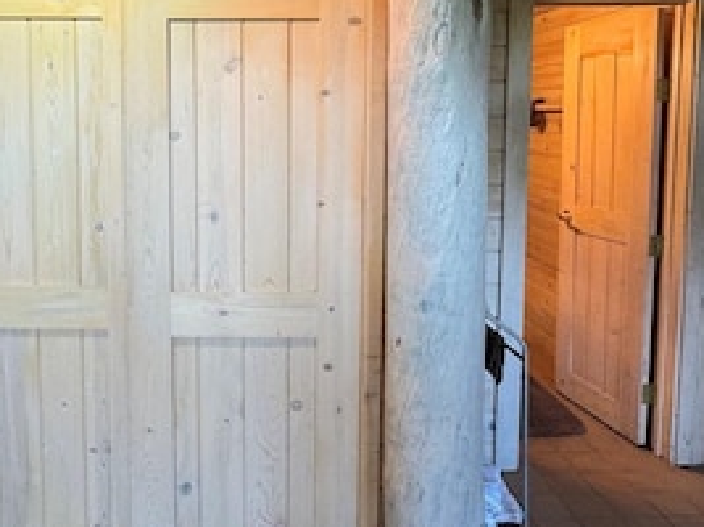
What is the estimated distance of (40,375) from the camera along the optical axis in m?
2.18

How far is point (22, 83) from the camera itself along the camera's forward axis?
1.98 meters

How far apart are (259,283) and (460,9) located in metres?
1.00

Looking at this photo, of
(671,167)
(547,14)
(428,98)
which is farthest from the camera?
(547,14)

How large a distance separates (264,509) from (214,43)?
4.90ft

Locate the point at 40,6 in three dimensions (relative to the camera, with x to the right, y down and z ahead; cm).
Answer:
(-96, -79, 193)

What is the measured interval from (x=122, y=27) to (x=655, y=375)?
9.40ft

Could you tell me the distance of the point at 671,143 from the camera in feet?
10.9

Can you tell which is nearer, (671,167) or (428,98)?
(428,98)

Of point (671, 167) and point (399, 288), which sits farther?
point (671, 167)

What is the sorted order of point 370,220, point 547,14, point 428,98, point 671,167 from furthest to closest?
point 547,14
point 671,167
point 370,220
point 428,98

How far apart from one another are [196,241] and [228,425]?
0.60m

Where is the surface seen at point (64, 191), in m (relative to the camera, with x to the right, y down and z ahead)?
(-0.92, -0.23, 2.07)

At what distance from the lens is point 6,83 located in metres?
1.97

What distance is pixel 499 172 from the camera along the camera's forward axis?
310cm

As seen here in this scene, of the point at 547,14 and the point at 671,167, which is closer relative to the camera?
the point at 671,167

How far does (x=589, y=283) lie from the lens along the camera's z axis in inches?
153

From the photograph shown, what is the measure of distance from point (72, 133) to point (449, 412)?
54.2 inches

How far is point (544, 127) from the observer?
14.7ft

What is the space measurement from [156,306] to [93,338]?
0.25 meters

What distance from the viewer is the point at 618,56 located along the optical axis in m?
3.53

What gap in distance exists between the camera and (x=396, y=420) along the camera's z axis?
2.03 m

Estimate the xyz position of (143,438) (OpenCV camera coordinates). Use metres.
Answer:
(-0.68, 0.55, 2.22)
